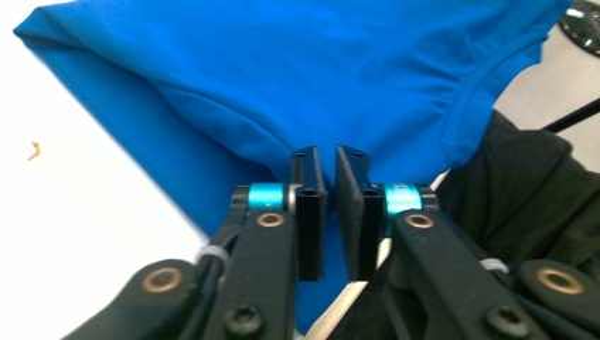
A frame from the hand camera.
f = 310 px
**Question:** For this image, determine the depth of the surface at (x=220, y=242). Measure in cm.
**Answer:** 7.5 cm

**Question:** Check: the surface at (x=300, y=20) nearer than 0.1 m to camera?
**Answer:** no

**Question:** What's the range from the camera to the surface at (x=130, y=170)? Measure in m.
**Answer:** 0.147 m

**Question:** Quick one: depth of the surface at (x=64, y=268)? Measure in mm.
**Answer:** 126 mm

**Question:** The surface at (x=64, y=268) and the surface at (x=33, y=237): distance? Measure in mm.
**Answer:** 20 mm

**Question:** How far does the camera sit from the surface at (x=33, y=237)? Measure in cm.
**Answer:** 12.9 cm

